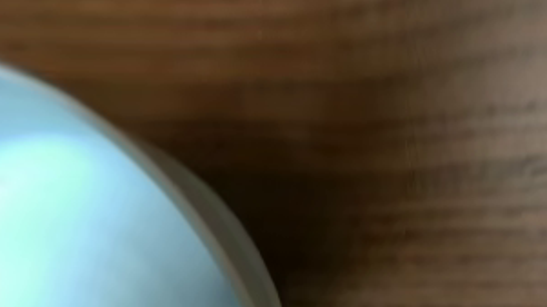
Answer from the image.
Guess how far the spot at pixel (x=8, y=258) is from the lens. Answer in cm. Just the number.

13.6

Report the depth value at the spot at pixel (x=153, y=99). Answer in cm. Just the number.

14.3

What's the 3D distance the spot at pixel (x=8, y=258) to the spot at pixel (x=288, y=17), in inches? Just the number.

3.3

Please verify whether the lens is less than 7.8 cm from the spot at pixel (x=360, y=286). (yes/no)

no

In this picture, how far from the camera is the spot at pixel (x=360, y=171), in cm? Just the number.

13.1

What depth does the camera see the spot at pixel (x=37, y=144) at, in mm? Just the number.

135

